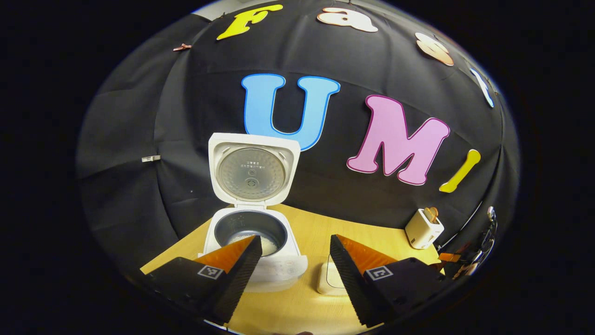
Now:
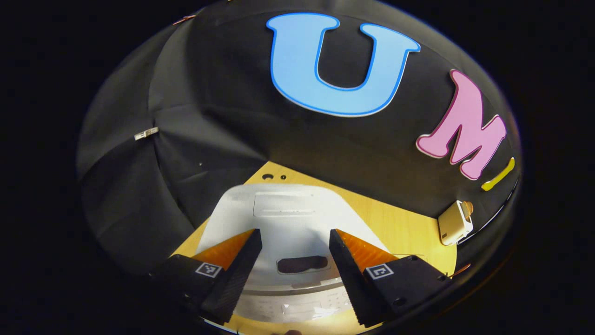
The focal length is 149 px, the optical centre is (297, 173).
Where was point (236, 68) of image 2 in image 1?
[222, 119]
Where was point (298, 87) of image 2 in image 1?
[260, 135]
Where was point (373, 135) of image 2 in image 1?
[314, 164]
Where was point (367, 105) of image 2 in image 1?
[304, 143]
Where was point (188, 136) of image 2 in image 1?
[184, 167]
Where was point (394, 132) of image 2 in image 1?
[329, 159]
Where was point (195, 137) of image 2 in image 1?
[189, 168]
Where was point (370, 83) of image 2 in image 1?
[304, 127]
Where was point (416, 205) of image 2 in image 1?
[374, 218]
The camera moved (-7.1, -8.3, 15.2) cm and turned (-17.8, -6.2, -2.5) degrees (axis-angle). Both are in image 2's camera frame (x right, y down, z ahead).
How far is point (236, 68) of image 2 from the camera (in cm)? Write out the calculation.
In image 1: (222, 119)
Lens distortion: too large to triangulate
Depth by eye ~ 28.4 cm
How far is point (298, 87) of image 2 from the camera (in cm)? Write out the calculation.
In image 1: (260, 135)
Lens distortion: too large to triangulate
Depth by eye ~ 29.5 cm
